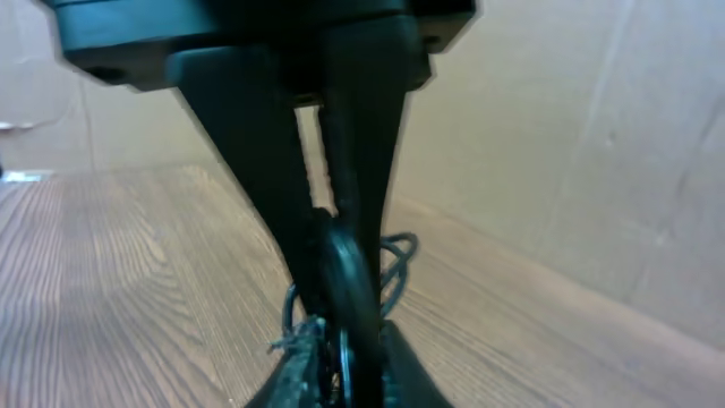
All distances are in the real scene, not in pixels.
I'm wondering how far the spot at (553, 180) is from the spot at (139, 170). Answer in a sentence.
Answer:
That's roughly 86.7 centimeters.
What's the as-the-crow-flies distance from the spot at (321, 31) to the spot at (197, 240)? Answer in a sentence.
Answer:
It comes to 57.1 centimeters.
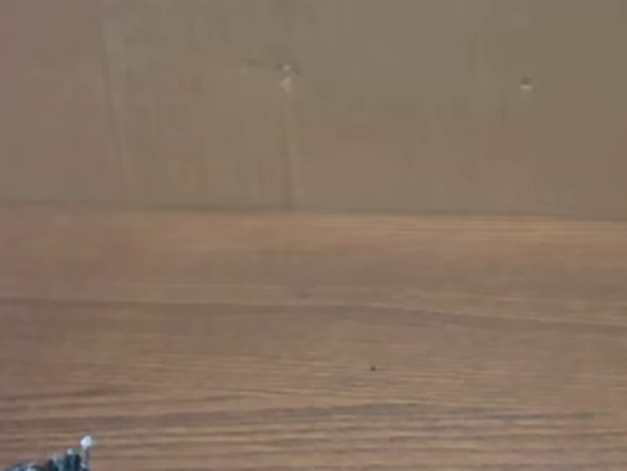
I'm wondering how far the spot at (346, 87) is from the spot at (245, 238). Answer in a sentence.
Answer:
That's roughly 14.5 centimeters.
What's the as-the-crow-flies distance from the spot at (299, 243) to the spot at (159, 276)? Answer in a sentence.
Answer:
It comes to 10.6 centimeters.
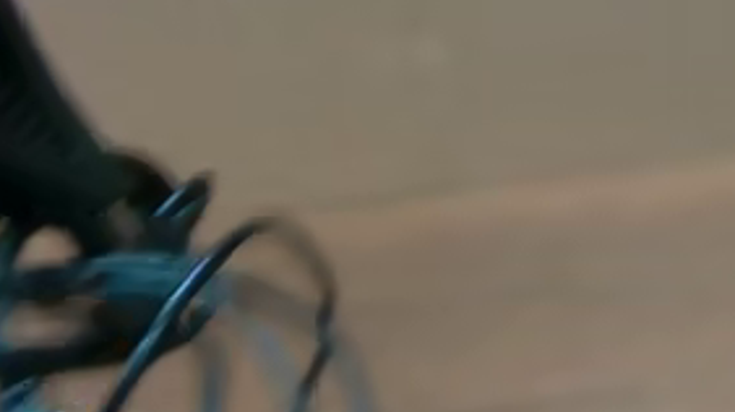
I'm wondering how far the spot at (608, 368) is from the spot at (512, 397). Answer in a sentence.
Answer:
That's roughly 5.1 centimeters.
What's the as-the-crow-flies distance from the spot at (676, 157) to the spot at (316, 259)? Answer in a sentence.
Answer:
It comes to 27.4 centimeters.
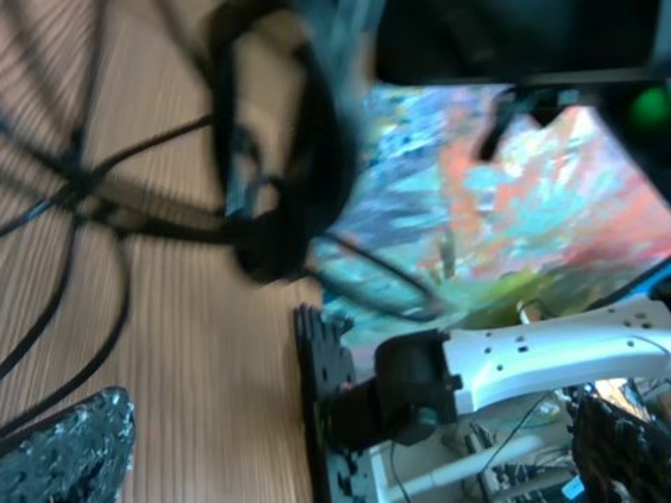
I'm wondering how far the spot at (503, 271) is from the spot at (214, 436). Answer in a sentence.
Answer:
That's roughly 115.9 centimeters.
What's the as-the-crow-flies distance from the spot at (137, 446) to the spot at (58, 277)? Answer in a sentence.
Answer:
It comes to 14.8 centimeters.
